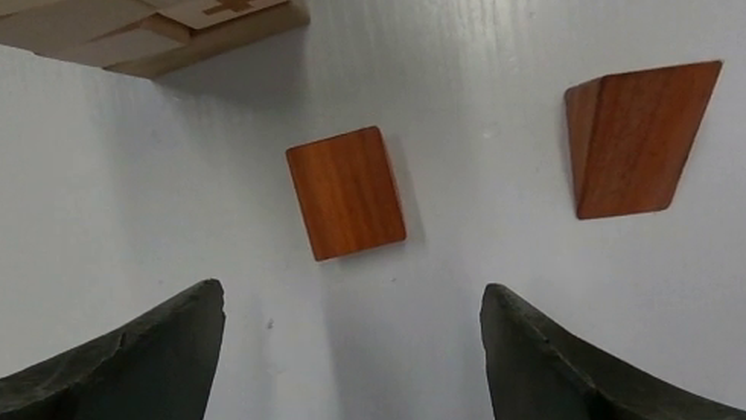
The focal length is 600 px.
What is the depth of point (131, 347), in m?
0.098
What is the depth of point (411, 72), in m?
0.192
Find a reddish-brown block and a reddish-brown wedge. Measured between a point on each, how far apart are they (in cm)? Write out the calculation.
Reddish-brown block: at (347, 192), depth: about 18.2 cm
Reddish-brown wedge: at (637, 137), depth: about 16.4 cm
Offset across the image: about 8.2 cm
Depth offset = 18.2 - 16.4 = 1.8 cm
Straight-line distance = sqrt(offset across the image^2 + depth offset^2) = sqrt(8.2^2 + 1.8^2) = 8.4 cm
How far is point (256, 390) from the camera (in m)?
0.213
